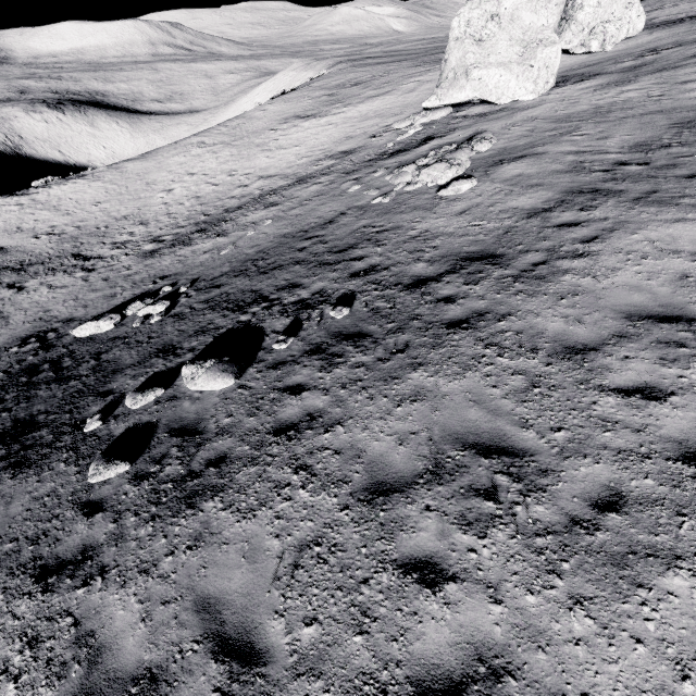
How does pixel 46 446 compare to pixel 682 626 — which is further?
pixel 46 446

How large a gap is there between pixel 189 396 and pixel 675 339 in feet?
31.4

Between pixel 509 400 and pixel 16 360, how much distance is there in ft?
58.6

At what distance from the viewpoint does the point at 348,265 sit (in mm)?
11242

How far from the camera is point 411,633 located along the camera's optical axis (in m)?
3.73

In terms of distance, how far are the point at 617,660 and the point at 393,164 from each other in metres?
20.1

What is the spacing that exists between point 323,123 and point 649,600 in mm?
37869

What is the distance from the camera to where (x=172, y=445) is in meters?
7.04

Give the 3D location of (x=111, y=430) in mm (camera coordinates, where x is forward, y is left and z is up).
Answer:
(8094, 5501, -1910)

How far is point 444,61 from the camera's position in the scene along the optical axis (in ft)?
71.4

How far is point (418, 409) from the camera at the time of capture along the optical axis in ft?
19.6

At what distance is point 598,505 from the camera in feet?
13.8

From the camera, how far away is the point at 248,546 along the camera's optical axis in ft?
16.1

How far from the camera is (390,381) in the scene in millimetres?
6656

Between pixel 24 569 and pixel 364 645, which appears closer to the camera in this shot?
pixel 364 645

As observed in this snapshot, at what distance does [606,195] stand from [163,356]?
13.5 meters

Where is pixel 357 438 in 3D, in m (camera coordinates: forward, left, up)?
(5.84, -0.16, -1.52)

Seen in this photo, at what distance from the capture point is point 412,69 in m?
39.7

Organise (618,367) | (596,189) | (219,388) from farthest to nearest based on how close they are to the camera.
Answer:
1. (596,189)
2. (219,388)
3. (618,367)

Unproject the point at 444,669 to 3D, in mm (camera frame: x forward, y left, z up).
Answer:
(3457, -956, -3192)

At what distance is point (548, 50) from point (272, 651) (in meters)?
27.4

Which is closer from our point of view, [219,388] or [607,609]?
[607,609]

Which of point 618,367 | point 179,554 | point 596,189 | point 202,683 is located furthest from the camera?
point 596,189
